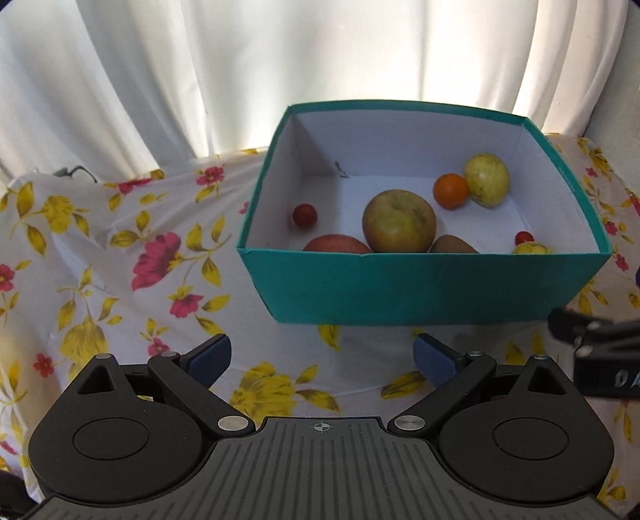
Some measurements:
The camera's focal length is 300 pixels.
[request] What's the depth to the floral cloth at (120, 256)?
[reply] 12.8 in
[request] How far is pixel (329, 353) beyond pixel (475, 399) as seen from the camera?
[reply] 6.8 in
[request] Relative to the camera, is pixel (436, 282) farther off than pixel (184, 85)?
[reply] nope
